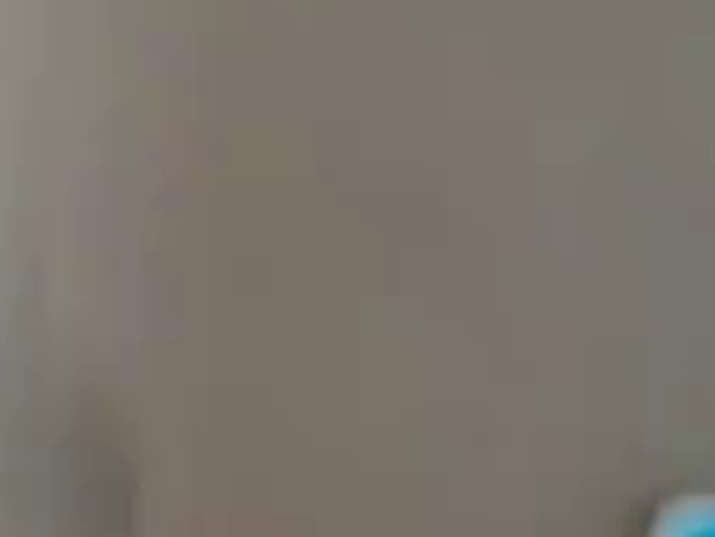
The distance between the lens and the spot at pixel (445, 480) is 19 cm.
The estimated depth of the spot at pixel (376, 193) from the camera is 18 cm.
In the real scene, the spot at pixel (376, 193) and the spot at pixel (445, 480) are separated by 5 cm, point to point.
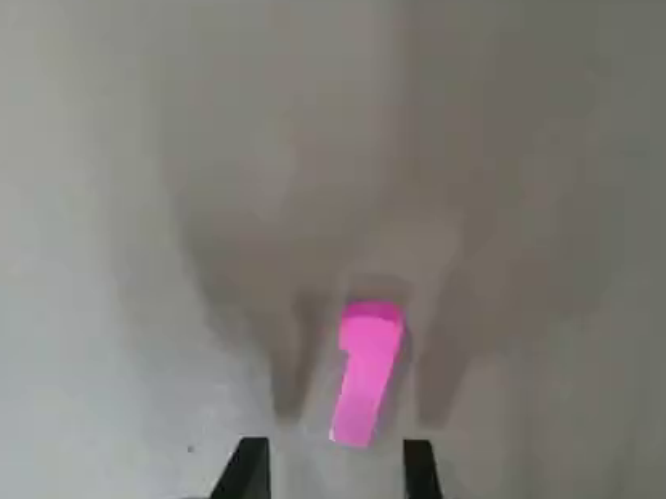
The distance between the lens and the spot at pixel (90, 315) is 17 cm.
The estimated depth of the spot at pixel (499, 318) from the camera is 16 cm.
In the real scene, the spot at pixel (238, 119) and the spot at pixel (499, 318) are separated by 8 cm, point to point.
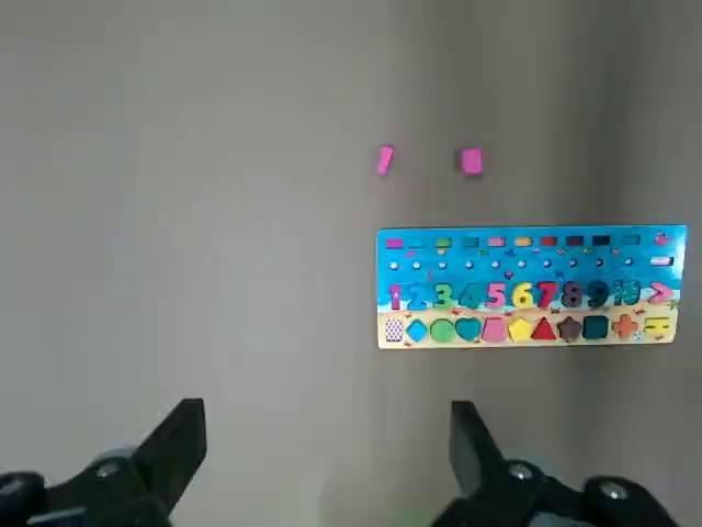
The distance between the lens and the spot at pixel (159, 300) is 63 cm.
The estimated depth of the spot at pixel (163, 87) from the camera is 58 cm.
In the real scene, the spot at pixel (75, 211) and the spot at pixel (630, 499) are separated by 71 cm, point to point.
